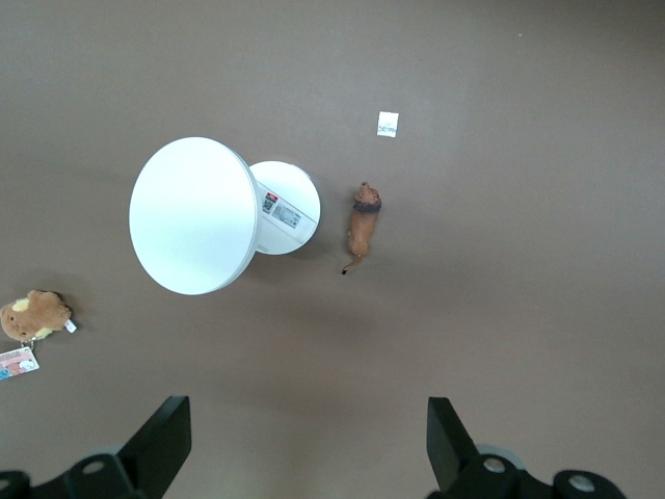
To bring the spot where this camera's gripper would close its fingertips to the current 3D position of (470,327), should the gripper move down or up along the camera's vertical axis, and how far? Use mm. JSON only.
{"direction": "down", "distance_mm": 43}

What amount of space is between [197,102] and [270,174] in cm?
13.6

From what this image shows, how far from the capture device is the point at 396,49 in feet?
1.629

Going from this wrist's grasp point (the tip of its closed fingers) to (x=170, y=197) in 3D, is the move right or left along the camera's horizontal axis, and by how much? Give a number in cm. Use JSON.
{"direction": "left", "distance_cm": 11.0}

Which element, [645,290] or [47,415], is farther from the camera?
[47,415]

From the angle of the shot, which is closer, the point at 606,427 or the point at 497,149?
the point at 497,149

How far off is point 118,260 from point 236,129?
9.55 inches

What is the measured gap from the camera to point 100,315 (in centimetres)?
56.8

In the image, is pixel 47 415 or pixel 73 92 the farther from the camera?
pixel 47 415

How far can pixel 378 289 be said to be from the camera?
1.838 feet

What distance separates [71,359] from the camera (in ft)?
1.907

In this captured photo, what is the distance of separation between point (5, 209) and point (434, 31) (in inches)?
23.86

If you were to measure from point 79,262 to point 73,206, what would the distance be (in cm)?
7.7

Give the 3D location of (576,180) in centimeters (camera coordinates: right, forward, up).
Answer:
(31.9, 53.0, 9.8)

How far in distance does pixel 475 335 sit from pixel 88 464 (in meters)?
0.543

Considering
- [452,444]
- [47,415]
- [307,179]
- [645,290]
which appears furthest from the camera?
[47,415]

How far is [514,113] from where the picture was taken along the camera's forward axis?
51.3 centimetres

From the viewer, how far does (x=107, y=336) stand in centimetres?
57.4

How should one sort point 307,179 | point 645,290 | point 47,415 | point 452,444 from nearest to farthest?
point 452,444 < point 307,179 < point 645,290 < point 47,415

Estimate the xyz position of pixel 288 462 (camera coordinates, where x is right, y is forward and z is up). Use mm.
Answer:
(-73, 616, -320)

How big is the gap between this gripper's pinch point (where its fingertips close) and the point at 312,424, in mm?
480

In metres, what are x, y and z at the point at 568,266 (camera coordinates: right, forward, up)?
(0.323, 0.554, -0.017)

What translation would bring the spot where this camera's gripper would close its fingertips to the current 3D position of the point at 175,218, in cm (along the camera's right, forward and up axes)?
(-10.7, 13.0, 8.8)

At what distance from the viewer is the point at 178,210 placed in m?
0.293

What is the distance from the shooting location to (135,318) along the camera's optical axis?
0.568 meters

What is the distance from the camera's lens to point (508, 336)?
0.575m

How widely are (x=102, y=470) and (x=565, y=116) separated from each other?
1.939 feet
